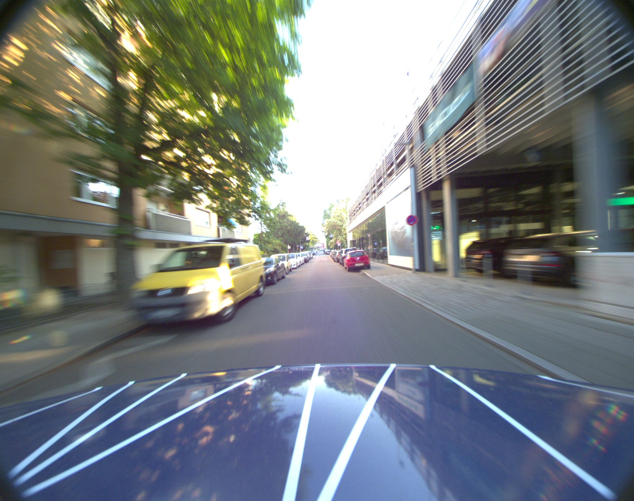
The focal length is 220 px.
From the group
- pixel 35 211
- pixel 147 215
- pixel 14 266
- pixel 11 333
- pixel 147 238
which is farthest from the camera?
pixel 147 215

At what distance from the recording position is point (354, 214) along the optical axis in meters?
36.4

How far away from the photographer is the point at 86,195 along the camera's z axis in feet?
31.2

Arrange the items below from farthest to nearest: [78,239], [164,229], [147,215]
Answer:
[164,229], [147,215], [78,239]

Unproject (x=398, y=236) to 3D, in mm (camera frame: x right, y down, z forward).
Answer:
(5292, -1071, 14626)

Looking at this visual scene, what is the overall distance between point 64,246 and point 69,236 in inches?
63.1

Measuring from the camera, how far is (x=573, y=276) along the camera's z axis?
254 inches

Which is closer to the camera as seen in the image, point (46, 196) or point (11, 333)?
point (11, 333)

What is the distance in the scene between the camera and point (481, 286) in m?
7.83

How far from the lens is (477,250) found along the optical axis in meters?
9.39

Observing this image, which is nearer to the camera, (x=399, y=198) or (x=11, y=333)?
(x=11, y=333)

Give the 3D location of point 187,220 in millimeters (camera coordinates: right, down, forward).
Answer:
(-9458, -2327, 16110)

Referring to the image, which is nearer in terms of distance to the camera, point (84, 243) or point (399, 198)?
point (84, 243)

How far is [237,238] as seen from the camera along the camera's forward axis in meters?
25.6

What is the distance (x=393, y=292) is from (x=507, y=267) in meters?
4.06

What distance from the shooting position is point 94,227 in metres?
8.86

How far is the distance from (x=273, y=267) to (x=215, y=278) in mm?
6560

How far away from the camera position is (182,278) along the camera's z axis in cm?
486

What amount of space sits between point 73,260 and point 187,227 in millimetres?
7012

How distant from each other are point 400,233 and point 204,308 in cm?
1283

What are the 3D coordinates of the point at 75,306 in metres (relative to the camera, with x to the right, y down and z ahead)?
(-8.17, 1.81, 7.49)

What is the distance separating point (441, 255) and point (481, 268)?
10.4 feet

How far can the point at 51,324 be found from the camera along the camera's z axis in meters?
5.62
